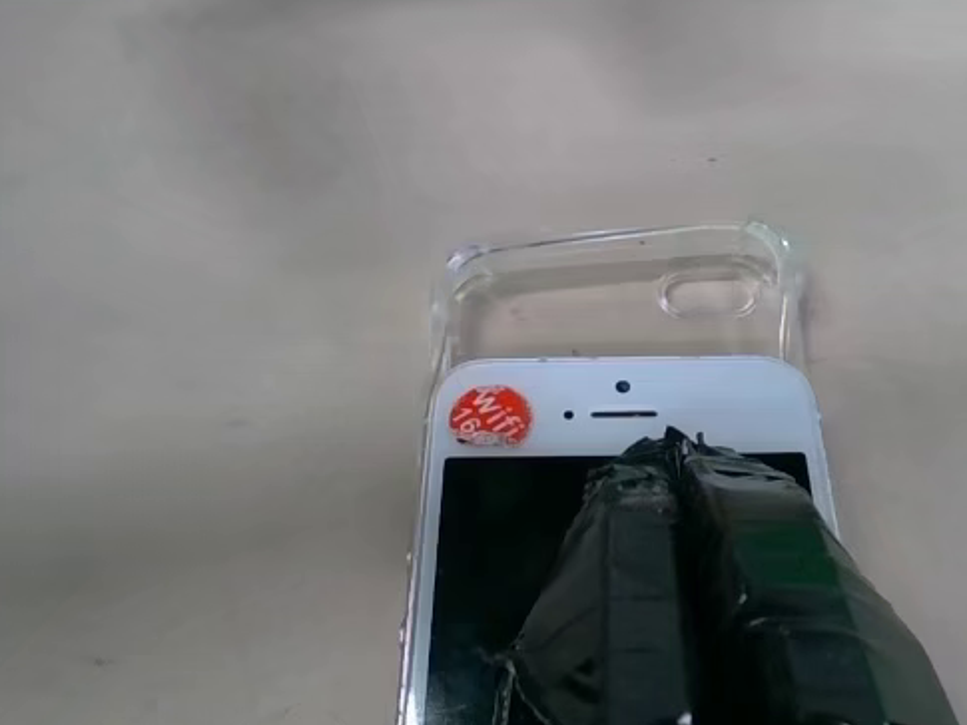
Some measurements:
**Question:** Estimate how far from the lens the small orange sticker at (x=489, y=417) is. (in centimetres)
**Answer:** About 11.0 cm.

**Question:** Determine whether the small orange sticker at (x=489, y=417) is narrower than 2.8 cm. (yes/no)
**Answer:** Yes.

